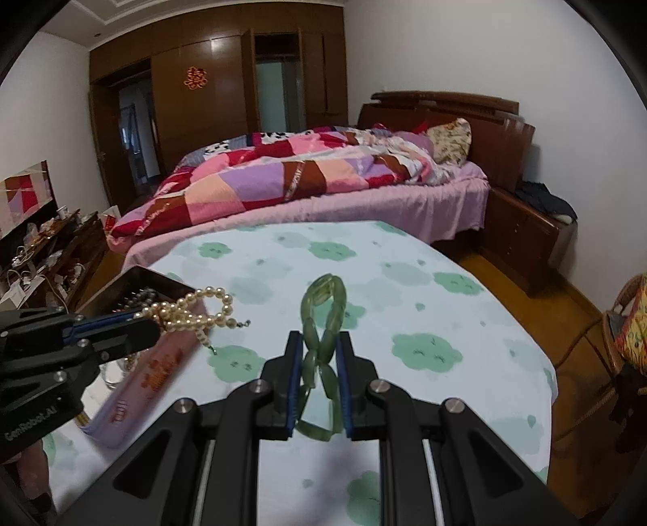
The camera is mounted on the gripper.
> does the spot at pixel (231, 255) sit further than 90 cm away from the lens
no
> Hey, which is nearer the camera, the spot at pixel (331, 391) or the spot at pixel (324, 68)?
The spot at pixel (331, 391).
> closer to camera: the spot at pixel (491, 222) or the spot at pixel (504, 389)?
The spot at pixel (504, 389) is nearer the lens.
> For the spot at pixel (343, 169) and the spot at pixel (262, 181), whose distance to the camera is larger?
The spot at pixel (343, 169) sits farther back.
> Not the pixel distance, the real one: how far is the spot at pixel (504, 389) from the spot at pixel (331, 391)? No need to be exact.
That's roughly 18 cm.
